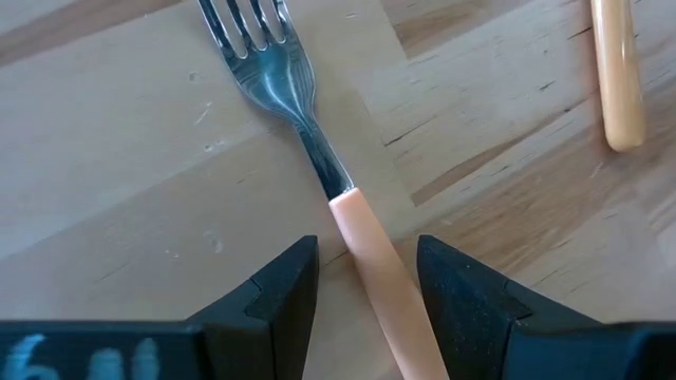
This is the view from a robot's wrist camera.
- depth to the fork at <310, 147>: 3.8 inches
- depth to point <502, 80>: 4.6 inches
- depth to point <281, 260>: 3.4 inches
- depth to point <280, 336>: 2.5 inches
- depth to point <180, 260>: 3.5 inches
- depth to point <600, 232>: 5.1 inches
